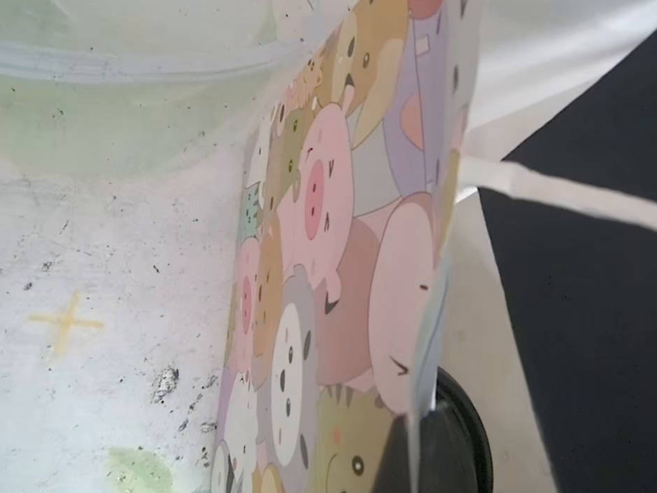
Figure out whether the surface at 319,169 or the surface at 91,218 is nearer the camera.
The surface at 319,169
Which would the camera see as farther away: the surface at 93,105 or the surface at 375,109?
The surface at 93,105
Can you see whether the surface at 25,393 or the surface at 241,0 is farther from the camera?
The surface at 241,0
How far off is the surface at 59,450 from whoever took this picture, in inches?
10.9in
